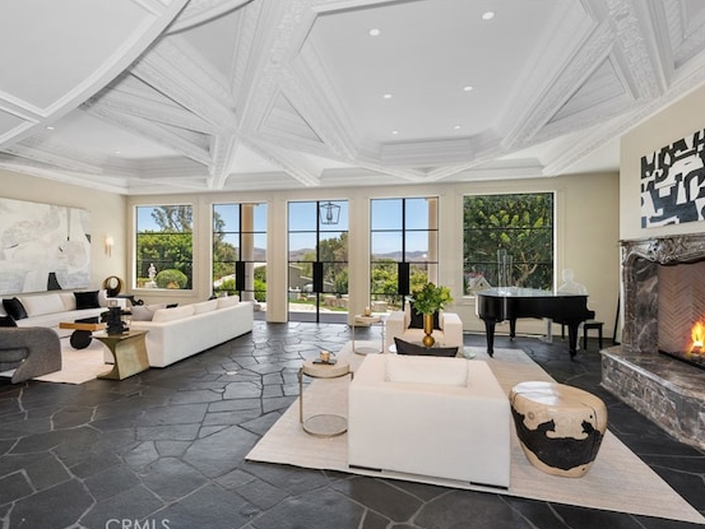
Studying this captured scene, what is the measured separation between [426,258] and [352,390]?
292 inches

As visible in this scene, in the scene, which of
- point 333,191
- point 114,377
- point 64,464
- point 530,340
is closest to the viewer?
point 64,464

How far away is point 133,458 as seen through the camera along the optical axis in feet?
10.6

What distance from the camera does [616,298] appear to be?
843 cm

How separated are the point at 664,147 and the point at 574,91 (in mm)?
1348

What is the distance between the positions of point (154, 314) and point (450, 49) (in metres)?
5.56

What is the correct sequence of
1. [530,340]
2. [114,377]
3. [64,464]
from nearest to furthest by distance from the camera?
1. [64,464]
2. [114,377]
3. [530,340]

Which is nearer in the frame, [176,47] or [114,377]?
[176,47]

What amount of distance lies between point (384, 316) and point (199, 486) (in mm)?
5730

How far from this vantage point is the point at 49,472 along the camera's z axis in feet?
9.79

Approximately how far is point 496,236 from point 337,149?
4.91 m

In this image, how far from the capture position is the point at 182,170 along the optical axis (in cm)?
854

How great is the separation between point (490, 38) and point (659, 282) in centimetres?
375

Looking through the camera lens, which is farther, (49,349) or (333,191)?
(333,191)

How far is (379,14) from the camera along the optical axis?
11.2 ft

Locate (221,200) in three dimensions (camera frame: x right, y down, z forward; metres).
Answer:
(-3.66, -1.77, 10.66)

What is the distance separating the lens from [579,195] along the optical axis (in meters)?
8.66

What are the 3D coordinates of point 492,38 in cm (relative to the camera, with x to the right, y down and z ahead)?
(134, -217, 384)

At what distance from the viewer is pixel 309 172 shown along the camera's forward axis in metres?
8.83

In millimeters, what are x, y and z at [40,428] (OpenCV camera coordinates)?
(-3111, 1637, 3722)

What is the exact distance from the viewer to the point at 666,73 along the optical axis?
4.20m

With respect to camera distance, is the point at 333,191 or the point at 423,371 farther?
the point at 333,191

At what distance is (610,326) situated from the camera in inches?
333
